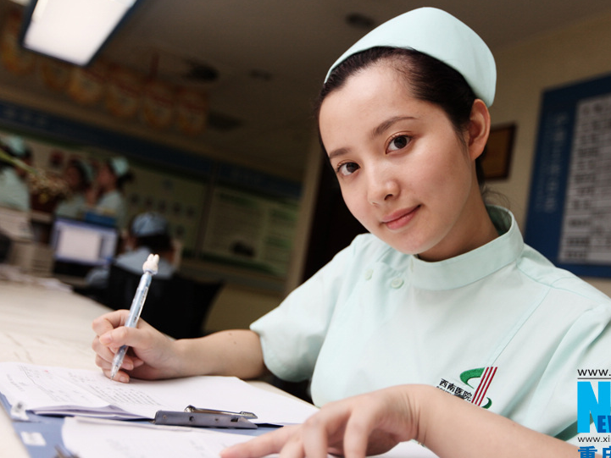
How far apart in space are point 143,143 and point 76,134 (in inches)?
28.2

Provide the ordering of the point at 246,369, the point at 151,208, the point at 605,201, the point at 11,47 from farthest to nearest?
the point at 151,208, the point at 11,47, the point at 605,201, the point at 246,369

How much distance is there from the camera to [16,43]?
11.9 ft

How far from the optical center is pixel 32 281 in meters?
2.51

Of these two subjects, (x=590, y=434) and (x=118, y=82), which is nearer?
(x=590, y=434)

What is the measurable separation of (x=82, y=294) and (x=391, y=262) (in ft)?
11.9

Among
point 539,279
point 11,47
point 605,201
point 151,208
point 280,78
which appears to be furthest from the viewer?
point 151,208

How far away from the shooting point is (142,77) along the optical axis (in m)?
4.42

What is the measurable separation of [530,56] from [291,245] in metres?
4.67

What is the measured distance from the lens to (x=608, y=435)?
536mm

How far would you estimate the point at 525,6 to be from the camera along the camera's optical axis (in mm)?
2825

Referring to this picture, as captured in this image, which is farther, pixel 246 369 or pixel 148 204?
pixel 148 204

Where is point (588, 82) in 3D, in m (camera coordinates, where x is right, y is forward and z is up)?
(1.47, 2.72, 0.76)

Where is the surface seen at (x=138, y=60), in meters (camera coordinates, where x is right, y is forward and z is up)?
(-1.48, 4.74, 1.49)

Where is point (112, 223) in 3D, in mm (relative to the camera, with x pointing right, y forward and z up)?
(-1639, 4542, 42)

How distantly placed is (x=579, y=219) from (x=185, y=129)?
309 cm

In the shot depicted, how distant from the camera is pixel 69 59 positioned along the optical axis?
3649mm

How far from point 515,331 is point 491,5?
2.65 meters

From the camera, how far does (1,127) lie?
5662 mm

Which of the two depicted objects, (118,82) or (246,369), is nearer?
(246,369)

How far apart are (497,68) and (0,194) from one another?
394 cm

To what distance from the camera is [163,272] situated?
372cm

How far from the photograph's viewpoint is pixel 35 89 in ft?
18.7
